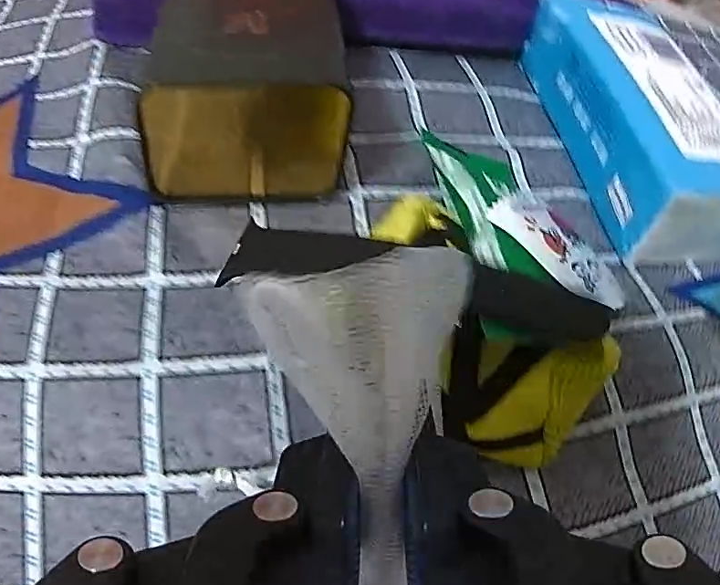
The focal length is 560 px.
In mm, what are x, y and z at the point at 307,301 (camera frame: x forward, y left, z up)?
(113, 11, -2)

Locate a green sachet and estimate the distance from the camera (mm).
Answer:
(466, 189), 221 mm

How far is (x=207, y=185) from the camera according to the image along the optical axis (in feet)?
0.723

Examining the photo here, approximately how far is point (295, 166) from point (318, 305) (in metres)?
0.119

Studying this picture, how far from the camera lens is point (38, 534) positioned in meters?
0.146

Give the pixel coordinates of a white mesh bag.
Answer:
(362, 339)

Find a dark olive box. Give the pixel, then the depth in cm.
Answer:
(244, 85), 18.1 cm

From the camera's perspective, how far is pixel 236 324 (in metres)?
0.199

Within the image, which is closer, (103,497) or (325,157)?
(103,497)

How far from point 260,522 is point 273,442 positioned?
0.352ft

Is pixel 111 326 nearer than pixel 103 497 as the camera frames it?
No

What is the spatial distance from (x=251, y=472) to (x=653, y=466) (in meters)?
0.153

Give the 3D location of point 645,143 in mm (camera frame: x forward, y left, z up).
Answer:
(217, -125, 64)

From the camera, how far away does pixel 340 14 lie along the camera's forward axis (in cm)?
28.3

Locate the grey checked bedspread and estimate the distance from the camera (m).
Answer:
(19,396), 0.167 m

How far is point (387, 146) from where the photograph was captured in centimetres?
26.3

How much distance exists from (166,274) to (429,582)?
16.9 centimetres

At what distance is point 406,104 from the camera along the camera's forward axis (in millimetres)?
283

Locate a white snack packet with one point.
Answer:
(555,248)

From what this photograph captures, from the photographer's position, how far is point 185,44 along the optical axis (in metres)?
0.189

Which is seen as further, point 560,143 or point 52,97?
point 560,143

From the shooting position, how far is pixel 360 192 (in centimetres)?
24.3

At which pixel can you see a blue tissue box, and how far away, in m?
(649, 130), 0.220 m
